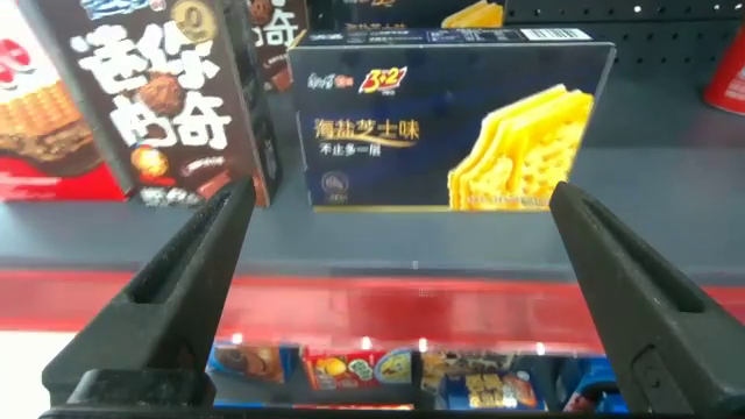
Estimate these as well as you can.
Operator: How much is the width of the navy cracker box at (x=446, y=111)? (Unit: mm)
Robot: 107 mm
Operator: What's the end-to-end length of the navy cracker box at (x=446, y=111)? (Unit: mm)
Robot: 163 mm
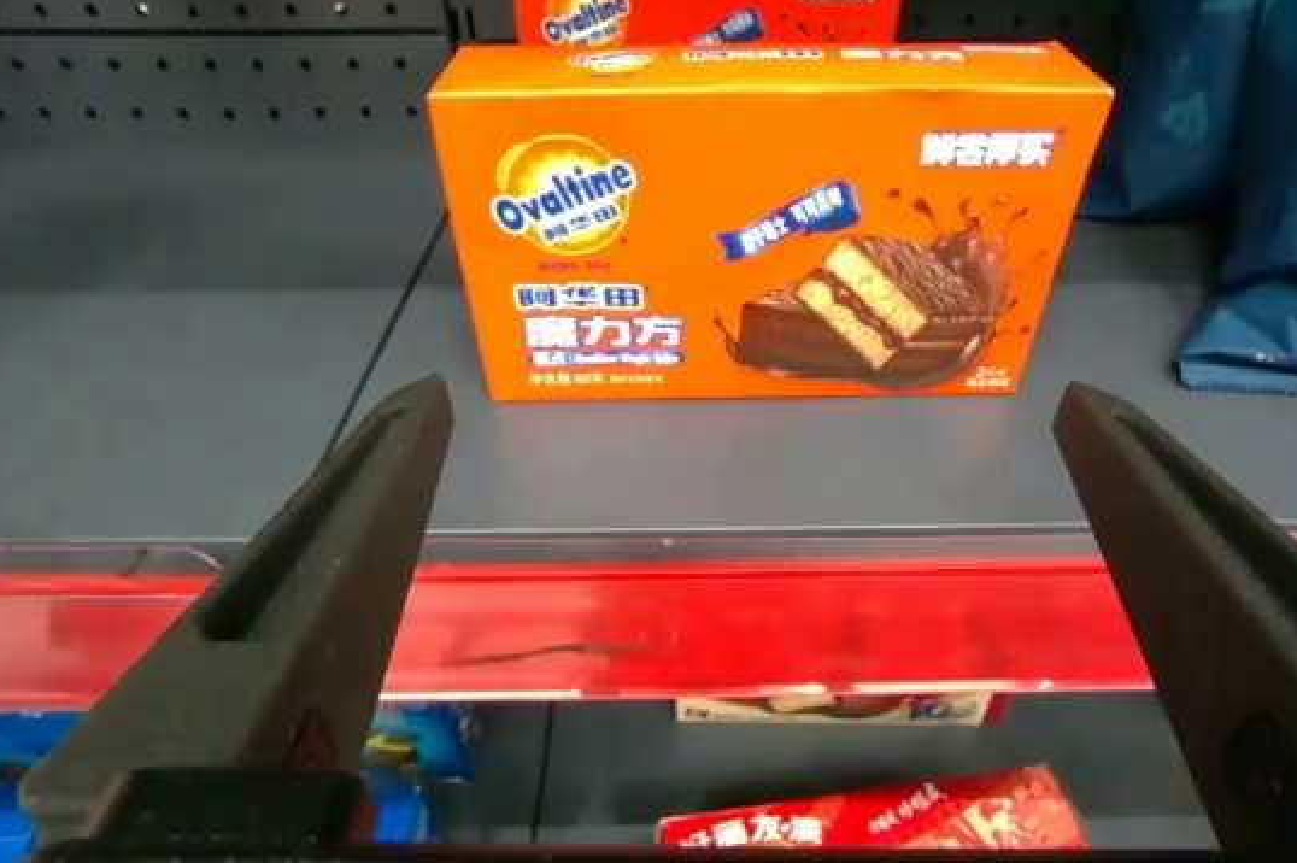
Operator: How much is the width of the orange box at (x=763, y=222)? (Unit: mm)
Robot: 109 mm
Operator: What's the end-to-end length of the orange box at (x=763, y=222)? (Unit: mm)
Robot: 183 mm
